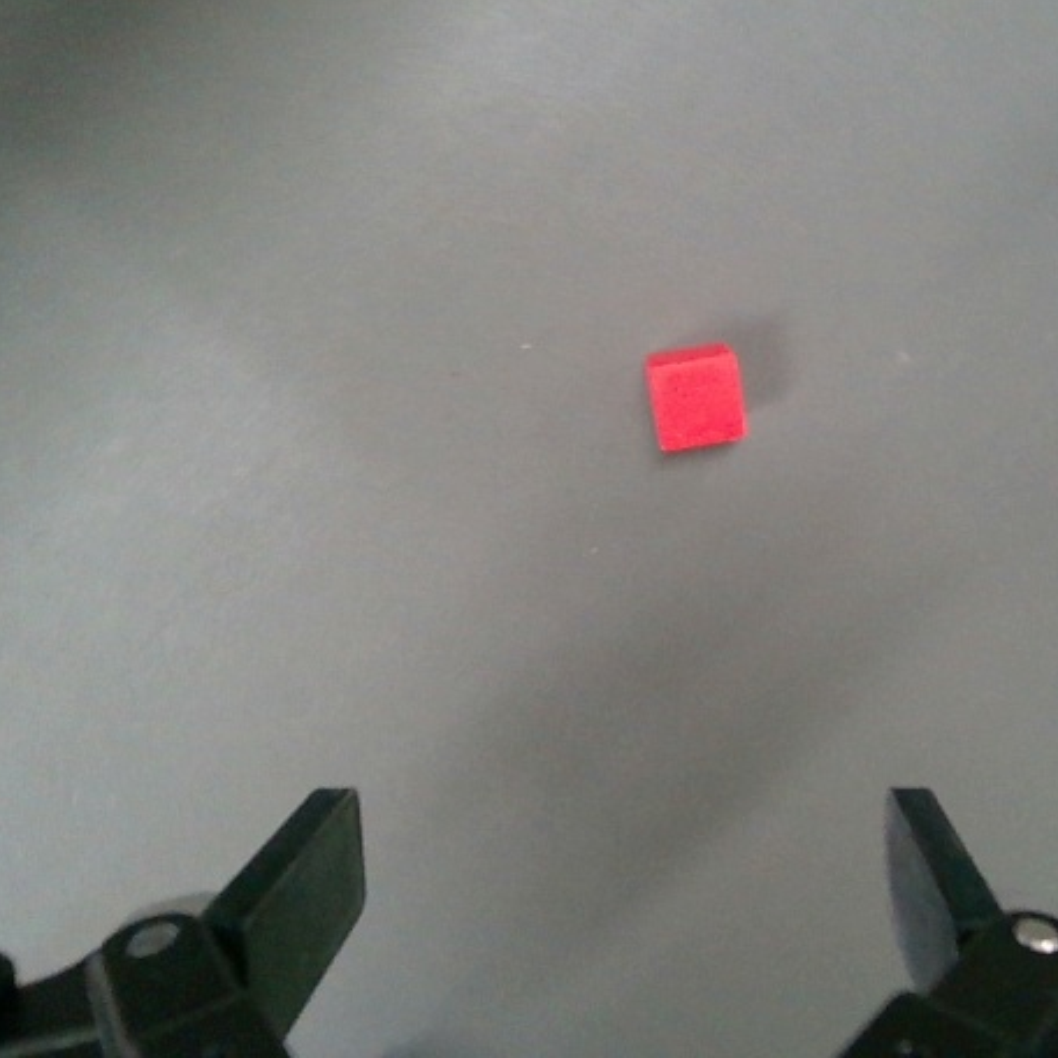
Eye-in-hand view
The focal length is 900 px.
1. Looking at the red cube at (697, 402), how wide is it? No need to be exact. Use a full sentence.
The red cube at (697, 402) measures 4 centimetres across.
